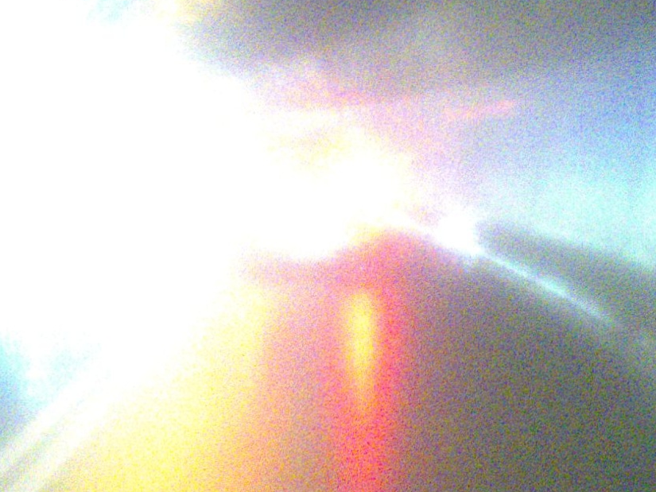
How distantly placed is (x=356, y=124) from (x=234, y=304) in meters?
2.45

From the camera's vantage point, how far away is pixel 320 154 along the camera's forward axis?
30891mm

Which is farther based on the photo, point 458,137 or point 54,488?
point 458,137

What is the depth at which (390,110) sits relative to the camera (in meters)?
30.7

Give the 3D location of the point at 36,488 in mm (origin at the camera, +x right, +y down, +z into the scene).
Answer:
(-1287, 1062, 12140)

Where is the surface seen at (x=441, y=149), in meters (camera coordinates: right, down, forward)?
(1.28, -1.08, 30.72)

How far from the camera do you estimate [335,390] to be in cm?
3074

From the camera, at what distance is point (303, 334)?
30.7m

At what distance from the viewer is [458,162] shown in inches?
1214

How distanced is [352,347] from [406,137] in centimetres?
245

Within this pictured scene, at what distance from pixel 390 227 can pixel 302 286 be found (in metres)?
1.19

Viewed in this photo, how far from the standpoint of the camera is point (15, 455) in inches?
519

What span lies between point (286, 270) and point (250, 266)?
40 centimetres

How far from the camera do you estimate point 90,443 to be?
1380 centimetres

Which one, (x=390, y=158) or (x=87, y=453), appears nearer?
(x=87, y=453)

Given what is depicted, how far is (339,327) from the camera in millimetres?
30712

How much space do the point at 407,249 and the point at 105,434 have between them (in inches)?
669

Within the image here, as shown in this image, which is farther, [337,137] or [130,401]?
[337,137]

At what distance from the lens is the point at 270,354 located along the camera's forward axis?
30.8 metres

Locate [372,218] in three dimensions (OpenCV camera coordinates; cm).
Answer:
(50, -31, 3084)

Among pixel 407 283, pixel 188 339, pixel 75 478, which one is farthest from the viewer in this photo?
pixel 407 283

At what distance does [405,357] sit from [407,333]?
329 mm

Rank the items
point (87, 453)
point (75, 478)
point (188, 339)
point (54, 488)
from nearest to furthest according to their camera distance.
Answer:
point (54, 488) → point (75, 478) → point (87, 453) → point (188, 339)
